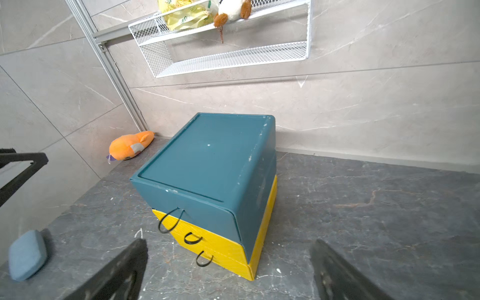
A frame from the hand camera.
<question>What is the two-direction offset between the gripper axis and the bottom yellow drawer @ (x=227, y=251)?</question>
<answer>left 8 mm, down 175 mm</answer>
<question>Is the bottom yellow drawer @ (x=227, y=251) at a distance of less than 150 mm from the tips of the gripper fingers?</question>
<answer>no</answer>
